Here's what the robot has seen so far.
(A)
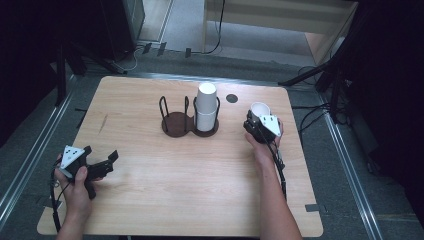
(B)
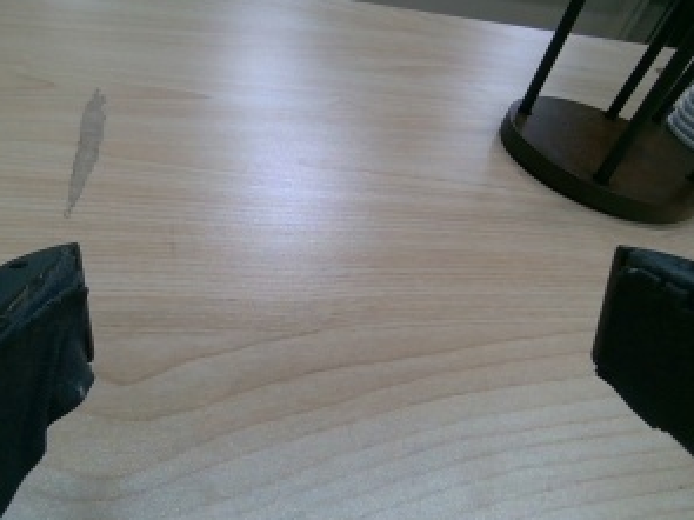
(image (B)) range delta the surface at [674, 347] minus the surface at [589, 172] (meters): -0.180
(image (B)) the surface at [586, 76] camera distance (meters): 0.421
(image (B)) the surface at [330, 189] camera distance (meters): 0.216
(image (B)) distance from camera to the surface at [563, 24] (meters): 0.268
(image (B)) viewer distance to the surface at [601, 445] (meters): 0.156
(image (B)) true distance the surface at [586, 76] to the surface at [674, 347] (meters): 0.399
